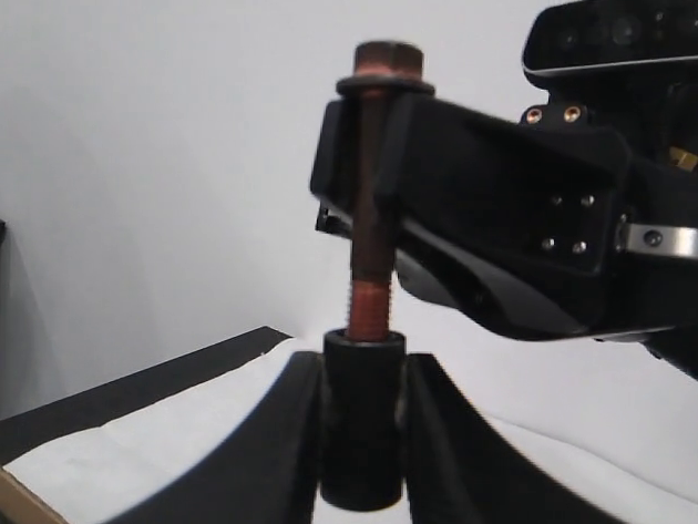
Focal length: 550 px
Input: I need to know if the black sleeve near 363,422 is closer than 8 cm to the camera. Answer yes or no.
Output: No.
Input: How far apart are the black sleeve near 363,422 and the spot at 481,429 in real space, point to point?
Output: 2.6 cm.
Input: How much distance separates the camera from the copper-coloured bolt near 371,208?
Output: 10.8 cm.
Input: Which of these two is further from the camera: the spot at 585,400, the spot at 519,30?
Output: The spot at 585,400.
